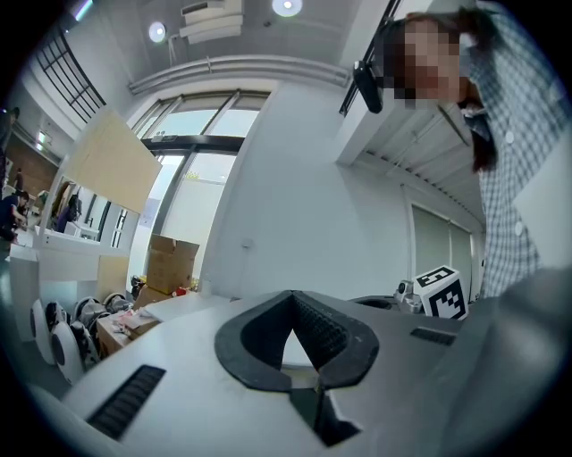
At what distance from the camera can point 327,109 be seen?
1.823 metres

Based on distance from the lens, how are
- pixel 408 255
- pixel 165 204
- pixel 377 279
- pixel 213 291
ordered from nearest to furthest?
pixel 213 291 → pixel 377 279 → pixel 408 255 → pixel 165 204

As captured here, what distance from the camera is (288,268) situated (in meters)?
1.159

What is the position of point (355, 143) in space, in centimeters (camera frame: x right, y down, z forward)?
(70.0, -87.5, 119.2)

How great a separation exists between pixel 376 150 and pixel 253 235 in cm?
183.9

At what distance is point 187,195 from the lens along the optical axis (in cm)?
156.2

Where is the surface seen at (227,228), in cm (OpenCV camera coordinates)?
(-56.8, 2.2, 119.1)

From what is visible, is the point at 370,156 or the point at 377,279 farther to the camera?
the point at 370,156

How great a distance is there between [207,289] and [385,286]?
5.593 feet

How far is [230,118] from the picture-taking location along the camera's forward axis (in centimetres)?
203.5

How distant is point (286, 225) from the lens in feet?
4.120

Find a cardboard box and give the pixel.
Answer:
(165,263)

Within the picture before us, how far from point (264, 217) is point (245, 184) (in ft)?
1.363

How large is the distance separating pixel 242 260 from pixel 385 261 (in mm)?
1491

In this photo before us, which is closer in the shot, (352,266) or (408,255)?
(352,266)

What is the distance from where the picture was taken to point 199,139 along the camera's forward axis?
1679 mm

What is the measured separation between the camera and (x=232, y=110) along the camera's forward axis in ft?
6.979

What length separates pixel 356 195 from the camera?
1425 mm
